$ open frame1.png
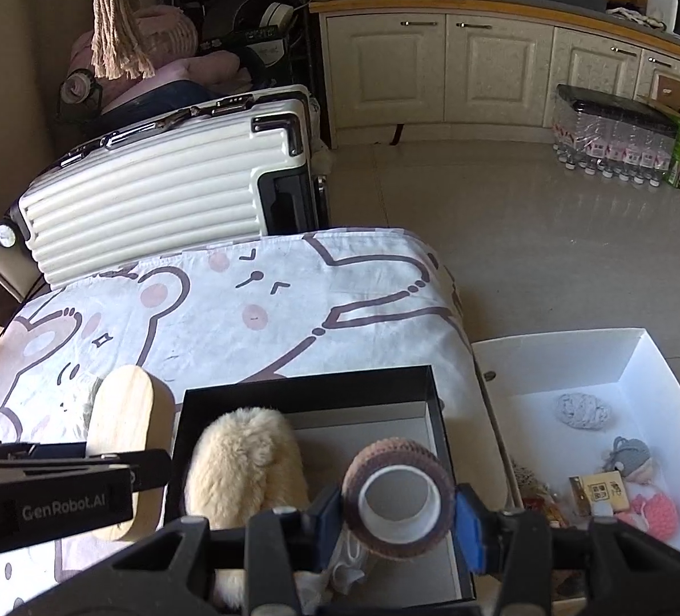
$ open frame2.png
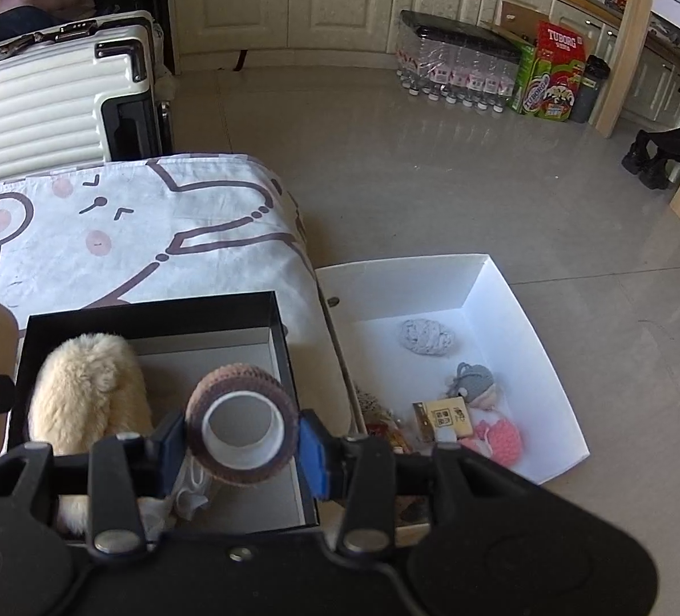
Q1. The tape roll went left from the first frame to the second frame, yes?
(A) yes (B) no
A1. A

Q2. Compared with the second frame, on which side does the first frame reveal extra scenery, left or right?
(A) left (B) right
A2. A

